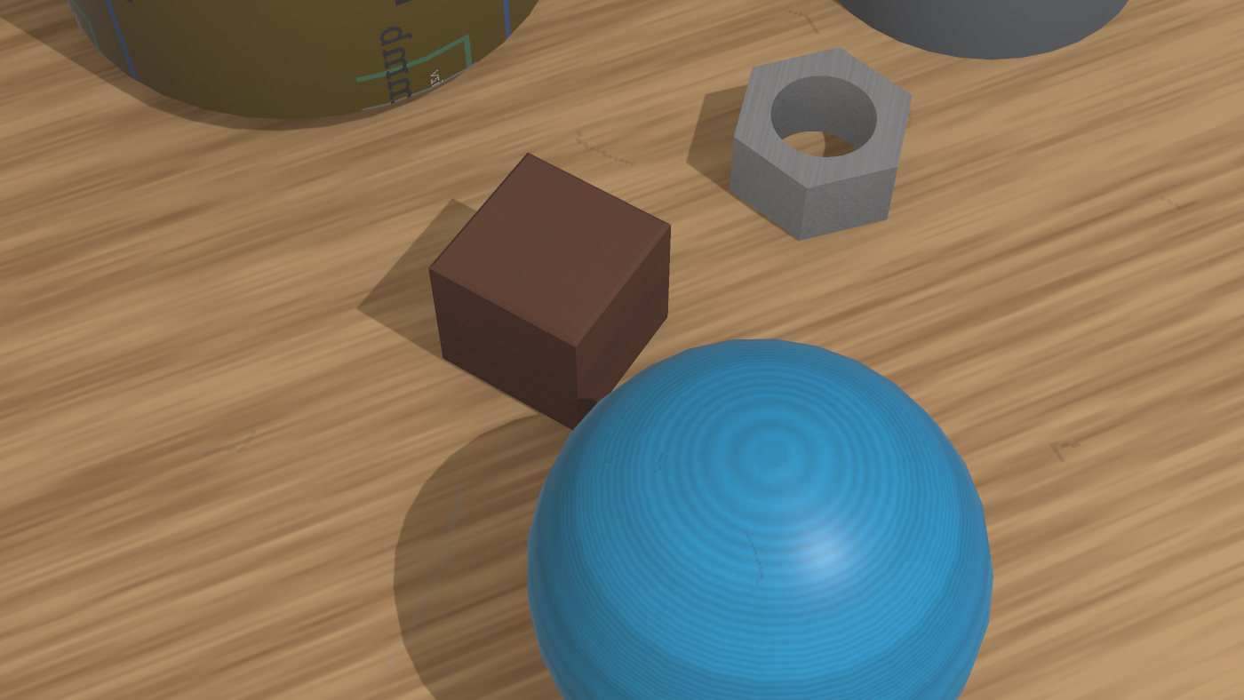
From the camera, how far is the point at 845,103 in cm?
28.5

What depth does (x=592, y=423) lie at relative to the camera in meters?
0.210

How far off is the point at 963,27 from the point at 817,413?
0.120 meters

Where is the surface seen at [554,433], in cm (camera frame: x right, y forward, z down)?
(-1.0, 26.2, 1.2)

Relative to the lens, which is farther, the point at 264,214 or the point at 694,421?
the point at 264,214

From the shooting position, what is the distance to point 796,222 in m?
0.278

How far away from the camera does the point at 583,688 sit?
204mm

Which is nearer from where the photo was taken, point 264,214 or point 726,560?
point 726,560

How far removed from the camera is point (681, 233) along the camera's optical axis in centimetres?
28.2

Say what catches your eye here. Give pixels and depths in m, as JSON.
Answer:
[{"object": "ball", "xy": [759, 537], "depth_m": 0.191}]

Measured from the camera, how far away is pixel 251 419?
26.3 cm

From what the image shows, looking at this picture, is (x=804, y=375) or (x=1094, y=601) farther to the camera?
(x=1094, y=601)

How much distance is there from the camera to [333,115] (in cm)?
28.7

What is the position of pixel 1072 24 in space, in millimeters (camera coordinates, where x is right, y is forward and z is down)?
(76, 299, -55)

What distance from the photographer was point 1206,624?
0.804ft

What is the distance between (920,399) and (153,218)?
0.124m

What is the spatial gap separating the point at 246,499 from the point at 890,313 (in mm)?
101

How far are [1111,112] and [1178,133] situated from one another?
11mm
